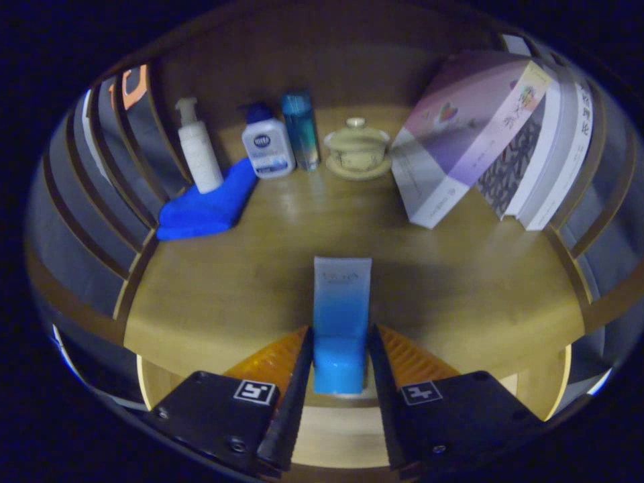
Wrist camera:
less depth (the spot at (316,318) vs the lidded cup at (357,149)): the spot at (316,318)
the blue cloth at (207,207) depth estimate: 0.249 metres
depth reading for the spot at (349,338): 0.120 metres
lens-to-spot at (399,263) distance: 0.179 metres
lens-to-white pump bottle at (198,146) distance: 0.250 metres
